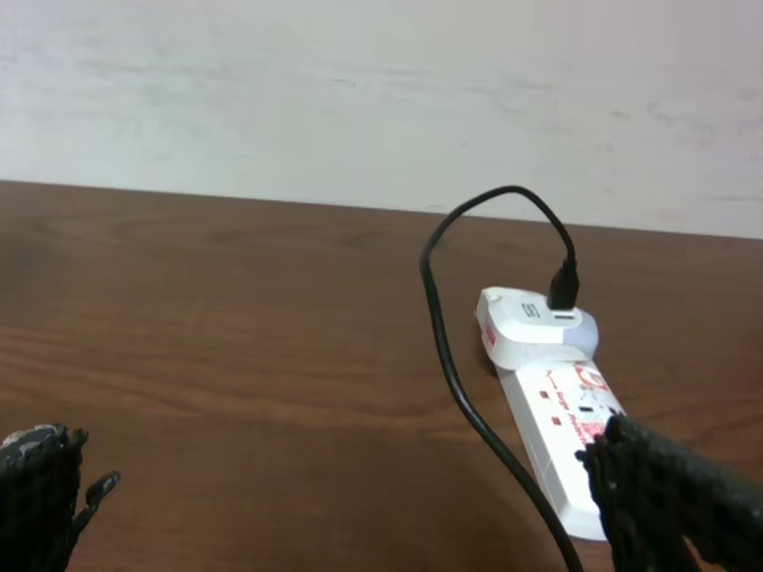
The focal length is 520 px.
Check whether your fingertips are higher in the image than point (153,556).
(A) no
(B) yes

B

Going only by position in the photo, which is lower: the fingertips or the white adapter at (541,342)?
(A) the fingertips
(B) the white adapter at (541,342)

A

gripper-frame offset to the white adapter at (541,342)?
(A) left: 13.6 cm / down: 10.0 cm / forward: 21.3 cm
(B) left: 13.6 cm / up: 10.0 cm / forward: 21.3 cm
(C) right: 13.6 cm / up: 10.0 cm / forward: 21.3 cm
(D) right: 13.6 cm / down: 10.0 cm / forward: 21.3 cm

D

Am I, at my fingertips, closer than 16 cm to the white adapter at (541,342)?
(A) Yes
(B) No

B

